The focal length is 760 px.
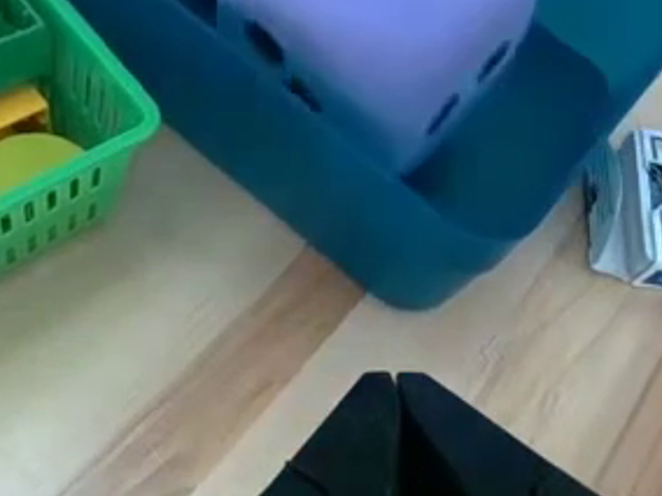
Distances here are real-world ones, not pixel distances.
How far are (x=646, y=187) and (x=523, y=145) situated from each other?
52 mm

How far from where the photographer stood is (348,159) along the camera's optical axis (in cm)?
21.8

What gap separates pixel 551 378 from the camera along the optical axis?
262 mm

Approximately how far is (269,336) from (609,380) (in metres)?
0.122

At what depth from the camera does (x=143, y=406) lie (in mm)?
229

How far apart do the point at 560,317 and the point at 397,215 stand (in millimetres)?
92

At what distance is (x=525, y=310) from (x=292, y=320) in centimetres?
8.6

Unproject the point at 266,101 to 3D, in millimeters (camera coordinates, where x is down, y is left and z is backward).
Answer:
(-43, 19, -226)

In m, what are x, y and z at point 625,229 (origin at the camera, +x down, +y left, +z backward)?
(-0.007, -0.113, -0.289)

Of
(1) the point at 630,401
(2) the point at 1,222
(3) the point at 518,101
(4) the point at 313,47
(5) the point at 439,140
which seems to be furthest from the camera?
(3) the point at 518,101

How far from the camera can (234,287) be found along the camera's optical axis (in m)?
0.255

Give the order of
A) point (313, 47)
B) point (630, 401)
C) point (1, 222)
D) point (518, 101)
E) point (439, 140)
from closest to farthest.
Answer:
point (1, 222), point (313, 47), point (630, 401), point (439, 140), point (518, 101)

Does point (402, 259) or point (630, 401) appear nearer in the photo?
point (402, 259)

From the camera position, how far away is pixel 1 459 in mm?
212

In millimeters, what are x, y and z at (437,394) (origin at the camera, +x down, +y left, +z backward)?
(19, -14, -96)

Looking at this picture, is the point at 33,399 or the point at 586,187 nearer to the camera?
the point at 33,399

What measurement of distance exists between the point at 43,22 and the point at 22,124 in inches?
1.25

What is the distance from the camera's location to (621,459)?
252mm

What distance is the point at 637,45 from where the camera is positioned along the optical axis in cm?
32.7

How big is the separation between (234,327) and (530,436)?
10.5 cm

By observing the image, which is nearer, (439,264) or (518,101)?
(439,264)

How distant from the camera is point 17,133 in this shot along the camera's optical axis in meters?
0.234

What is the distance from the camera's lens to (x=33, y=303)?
0.238 m
